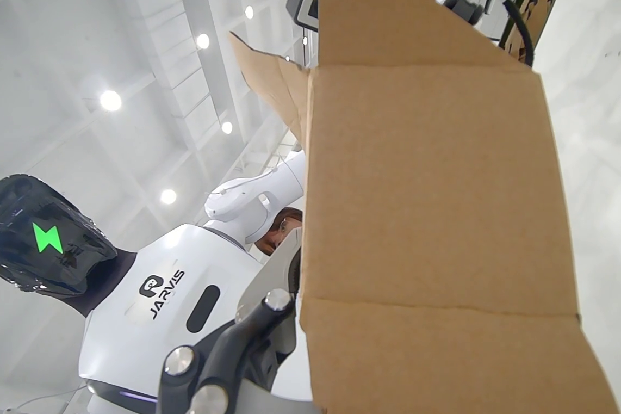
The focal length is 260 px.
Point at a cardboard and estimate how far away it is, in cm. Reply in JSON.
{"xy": [535, 11], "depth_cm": 66.4}
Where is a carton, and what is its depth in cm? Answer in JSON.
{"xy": [453, 358], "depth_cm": 5.5}
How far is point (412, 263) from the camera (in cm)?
6.5
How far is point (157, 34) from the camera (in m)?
3.817
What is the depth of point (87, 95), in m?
3.501
